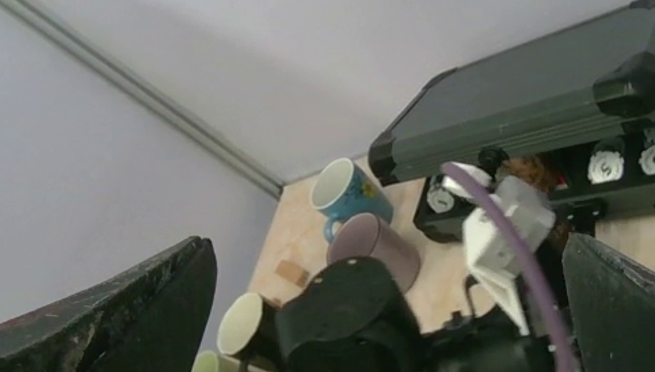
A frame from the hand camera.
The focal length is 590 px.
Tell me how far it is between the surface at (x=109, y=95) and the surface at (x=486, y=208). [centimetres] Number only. 86
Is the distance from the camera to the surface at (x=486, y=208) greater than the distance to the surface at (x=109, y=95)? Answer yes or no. No.
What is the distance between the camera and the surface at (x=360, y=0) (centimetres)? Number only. 77
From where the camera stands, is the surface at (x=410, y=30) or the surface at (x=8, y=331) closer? surface at (x=8, y=331)
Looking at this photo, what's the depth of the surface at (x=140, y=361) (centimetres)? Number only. 11
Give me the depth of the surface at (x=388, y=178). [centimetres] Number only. 66
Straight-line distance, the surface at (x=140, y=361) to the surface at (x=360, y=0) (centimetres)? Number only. 72
